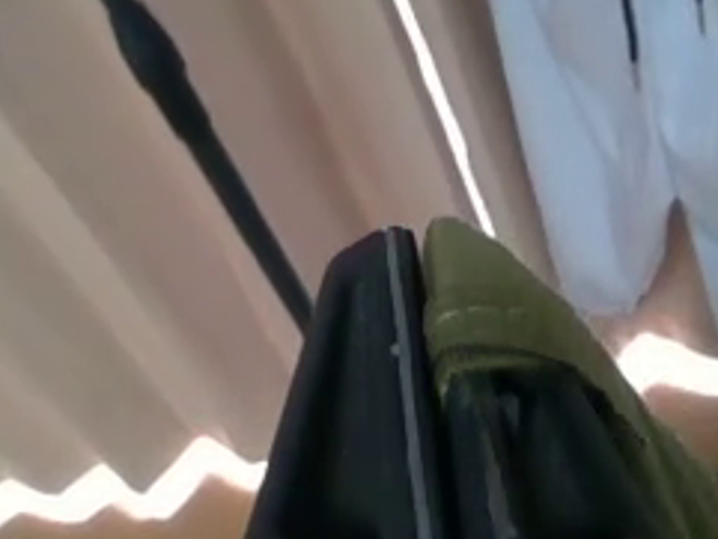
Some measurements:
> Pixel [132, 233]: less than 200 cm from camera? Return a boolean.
true
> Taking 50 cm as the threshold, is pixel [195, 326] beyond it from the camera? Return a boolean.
true
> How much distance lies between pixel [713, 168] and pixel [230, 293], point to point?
66 cm
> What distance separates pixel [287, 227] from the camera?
104 cm
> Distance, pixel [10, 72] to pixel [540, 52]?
48 cm
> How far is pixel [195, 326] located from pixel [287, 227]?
21 cm
